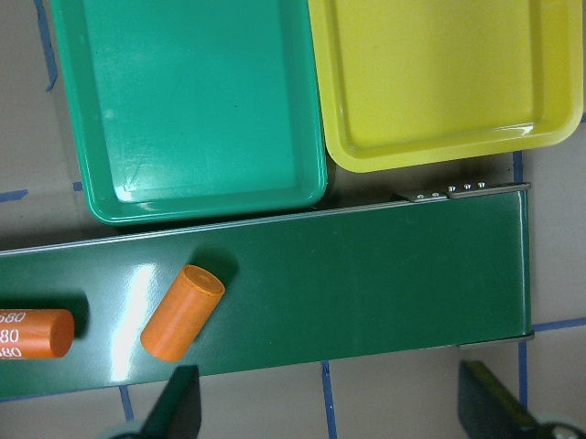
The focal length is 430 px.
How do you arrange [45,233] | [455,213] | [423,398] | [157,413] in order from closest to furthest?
[157,413], [455,213], [45,233], [423,398]

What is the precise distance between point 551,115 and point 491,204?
0.129 metres

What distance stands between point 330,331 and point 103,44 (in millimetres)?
374

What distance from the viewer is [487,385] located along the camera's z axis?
0.125m

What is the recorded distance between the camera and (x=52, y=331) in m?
0.395

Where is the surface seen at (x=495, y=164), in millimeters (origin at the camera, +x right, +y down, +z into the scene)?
(221, -61, 469)

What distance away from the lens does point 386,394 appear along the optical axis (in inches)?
20.42

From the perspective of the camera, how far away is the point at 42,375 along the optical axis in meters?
0.435

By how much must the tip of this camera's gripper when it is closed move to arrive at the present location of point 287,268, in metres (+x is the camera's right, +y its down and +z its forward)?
(-0.019, -0.010, 0.255)

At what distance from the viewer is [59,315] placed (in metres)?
0.403

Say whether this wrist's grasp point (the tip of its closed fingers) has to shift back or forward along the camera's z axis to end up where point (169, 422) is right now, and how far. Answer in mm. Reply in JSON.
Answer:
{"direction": "back", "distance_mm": 49}

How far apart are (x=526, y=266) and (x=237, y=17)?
0.382 metres

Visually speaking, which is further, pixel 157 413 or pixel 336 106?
pixel 336 106

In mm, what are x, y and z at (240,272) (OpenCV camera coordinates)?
(-53, 51, 416)

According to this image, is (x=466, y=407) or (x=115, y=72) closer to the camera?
(x=466, y=407)

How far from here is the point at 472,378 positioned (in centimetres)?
13.4

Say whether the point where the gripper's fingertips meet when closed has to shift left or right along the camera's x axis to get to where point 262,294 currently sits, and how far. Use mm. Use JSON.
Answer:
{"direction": "left", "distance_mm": 44}

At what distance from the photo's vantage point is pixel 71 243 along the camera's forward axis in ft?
1.345

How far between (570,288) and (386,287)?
245 millimetres

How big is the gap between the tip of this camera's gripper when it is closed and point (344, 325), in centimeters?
27.4

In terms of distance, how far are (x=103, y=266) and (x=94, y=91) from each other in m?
0.183

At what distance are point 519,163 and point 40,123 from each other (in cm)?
52.1

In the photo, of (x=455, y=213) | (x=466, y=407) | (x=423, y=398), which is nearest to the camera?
(x=466, y=407)

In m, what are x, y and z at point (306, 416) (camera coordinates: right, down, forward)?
(0.014, 0.242, 0.523)

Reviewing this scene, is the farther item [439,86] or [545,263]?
[545,263]

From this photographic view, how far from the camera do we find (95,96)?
0.443 meters

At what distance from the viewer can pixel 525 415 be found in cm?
11.1
